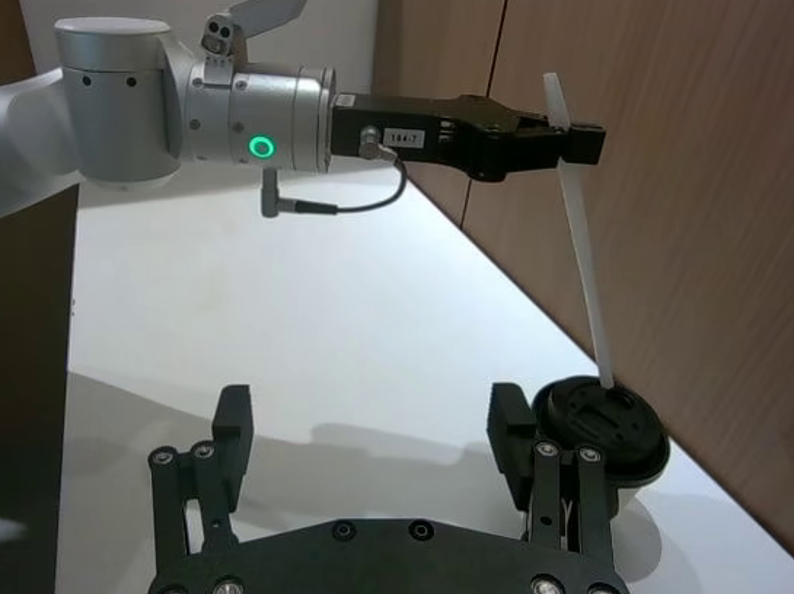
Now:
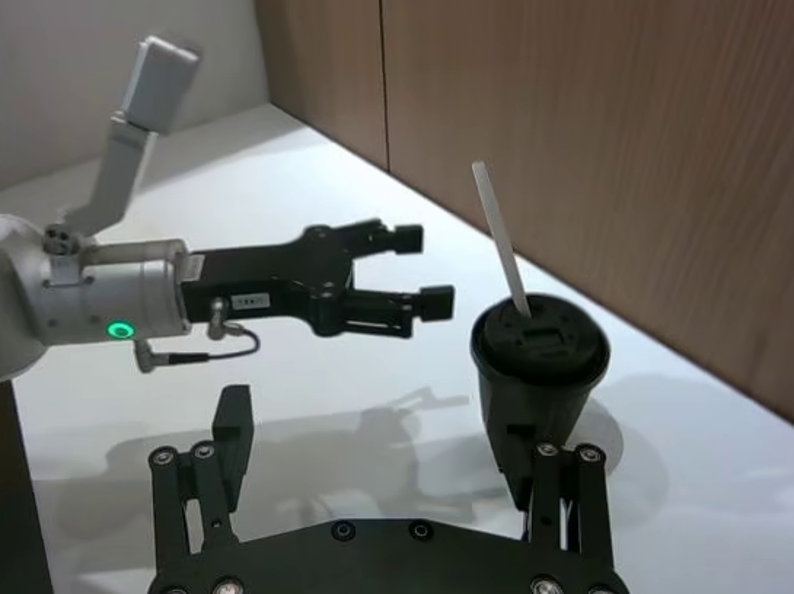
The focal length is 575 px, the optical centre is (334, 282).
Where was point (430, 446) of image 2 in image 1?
[443, 476]
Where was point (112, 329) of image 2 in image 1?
moved
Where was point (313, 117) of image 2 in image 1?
hidden
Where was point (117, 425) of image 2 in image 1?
[148, 386]
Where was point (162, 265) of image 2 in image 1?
moved
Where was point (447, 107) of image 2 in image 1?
hidden
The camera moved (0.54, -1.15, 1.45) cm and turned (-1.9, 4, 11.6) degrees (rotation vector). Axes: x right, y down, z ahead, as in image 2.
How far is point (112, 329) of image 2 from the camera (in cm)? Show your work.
In image 1: it moved, so can't triangulate
Depth ~ 32.9 cm
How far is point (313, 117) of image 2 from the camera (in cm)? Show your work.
In image 1: hidden, so can't triangulate
Depth ~ 95.2 cm
